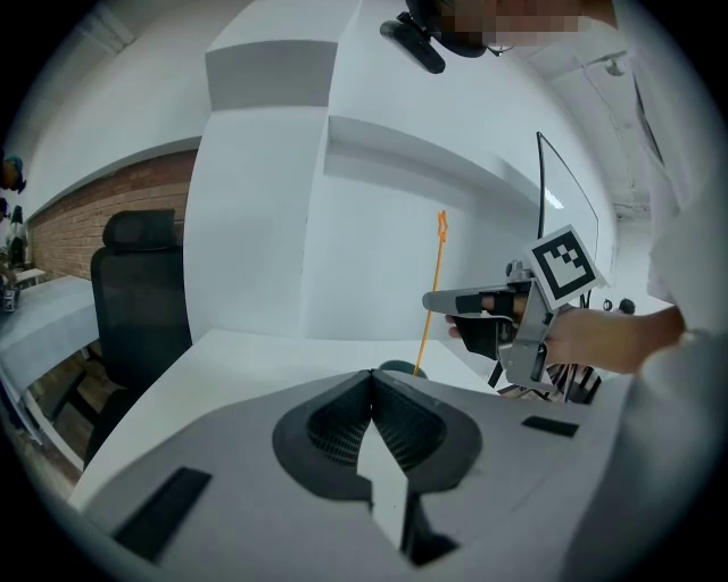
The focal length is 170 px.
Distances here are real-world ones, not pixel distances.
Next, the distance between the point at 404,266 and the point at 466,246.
approximately 0.352 m

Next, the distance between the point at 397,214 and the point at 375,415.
approximately 0.694 m

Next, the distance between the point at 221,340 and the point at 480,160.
approximately 1.088 m

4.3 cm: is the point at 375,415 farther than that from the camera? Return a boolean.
true

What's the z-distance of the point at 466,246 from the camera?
approximately 0.758 m

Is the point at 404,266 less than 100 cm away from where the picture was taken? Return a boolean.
true

